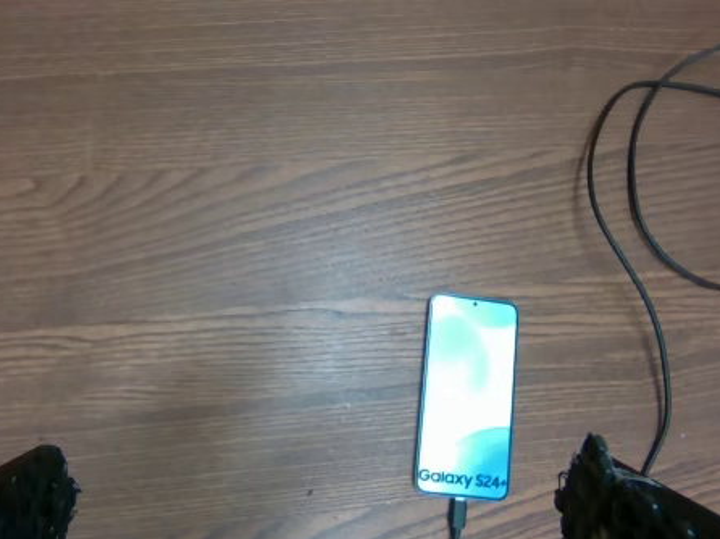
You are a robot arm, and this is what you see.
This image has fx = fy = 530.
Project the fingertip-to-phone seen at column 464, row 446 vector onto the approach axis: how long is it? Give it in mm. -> 247
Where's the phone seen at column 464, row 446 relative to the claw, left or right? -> right
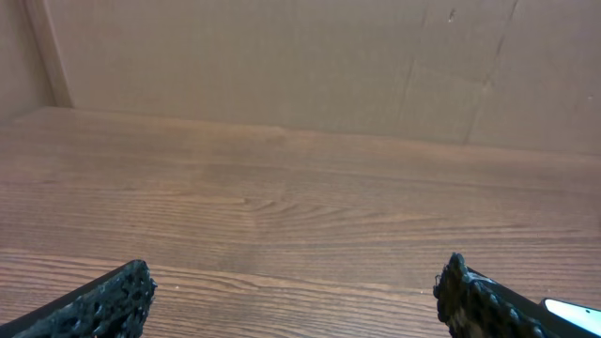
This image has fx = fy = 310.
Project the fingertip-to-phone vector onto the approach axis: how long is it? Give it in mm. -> 119
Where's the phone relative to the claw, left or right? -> right
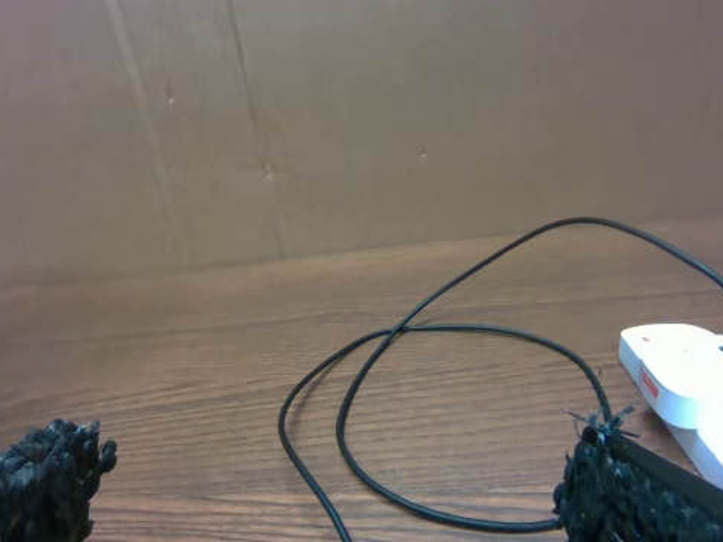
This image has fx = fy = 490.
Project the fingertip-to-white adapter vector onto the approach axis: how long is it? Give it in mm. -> 139
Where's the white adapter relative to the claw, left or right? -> right
